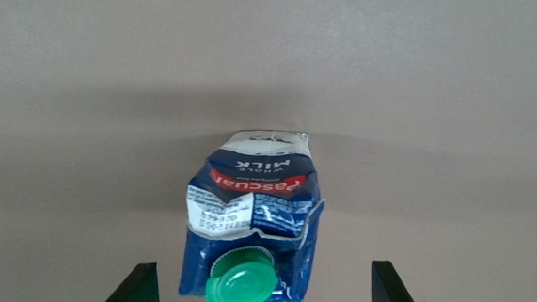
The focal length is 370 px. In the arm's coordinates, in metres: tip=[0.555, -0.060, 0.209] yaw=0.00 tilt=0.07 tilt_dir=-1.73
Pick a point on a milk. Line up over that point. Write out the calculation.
Milk: at (254, 214)
Where the gripper would land: (267, 245)
Offset right in the picture ≈ -0.006 m
Offset up in the picture ≈ 0.018 m
Picture right, in the arm's axes = (cos(yaw), sin(yaw)) = (cos(0.00), sin(0.00)) = (1.000, 0.000)
Picture up, in the arm's axes = (-sin(yaw), cos(yaw)) = (0.000, 1.000)
Move = offset right × picture right + offset up × picture up = -0.006 × (1.000, 0.000) + 0.018 × (0.000, 1.000) = (-0.006, 0.018) m
New position = tip + move = (0.555, -0.060) + (-0.006, 0.018) = (0.549, -0.042) m
Length of the move = √((-0.006)² + 0.018²) = 0.019 m
Lined up before moving (within 0.02 m)? 0.019 < 0.02, so yes
